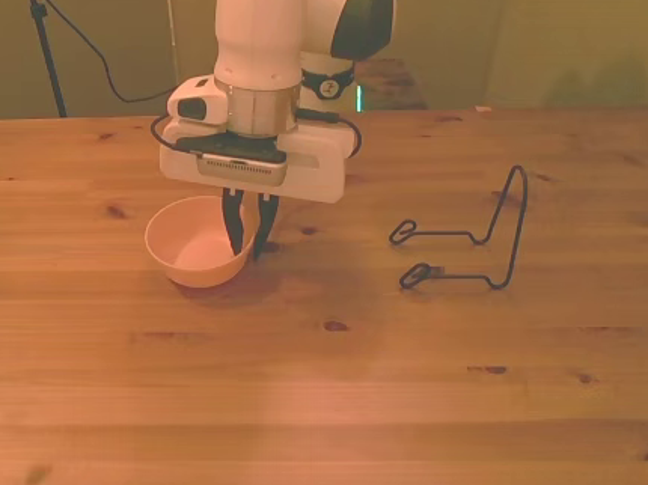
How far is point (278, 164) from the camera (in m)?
0.613
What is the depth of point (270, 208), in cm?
64.6
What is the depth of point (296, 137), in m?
0.594
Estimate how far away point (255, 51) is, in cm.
54.0
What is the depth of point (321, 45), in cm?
61.6
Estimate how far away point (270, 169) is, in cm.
61.7
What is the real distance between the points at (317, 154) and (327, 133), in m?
0.024
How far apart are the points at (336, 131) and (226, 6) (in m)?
0.166
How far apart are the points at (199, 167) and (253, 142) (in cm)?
7.6
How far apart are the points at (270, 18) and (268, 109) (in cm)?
8.6
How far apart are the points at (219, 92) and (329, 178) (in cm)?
14.2
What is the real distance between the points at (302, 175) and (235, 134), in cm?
8.0
